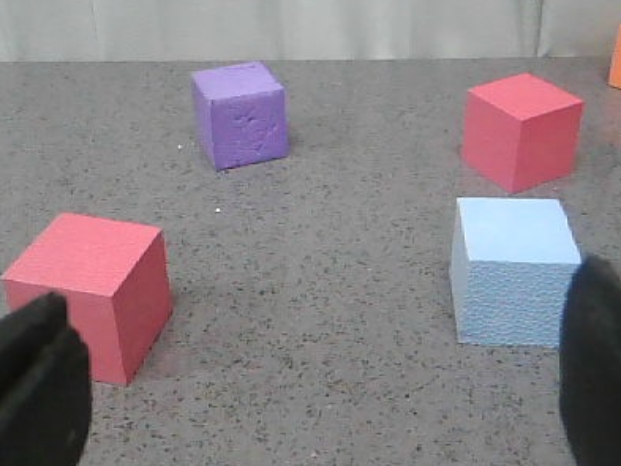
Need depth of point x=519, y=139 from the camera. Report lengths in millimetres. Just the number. 536
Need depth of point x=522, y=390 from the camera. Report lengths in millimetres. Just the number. 406
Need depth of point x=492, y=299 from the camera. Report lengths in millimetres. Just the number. 415
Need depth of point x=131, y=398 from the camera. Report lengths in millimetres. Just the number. 410
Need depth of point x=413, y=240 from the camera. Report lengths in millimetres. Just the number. 517
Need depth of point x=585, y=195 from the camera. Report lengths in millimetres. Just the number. 560
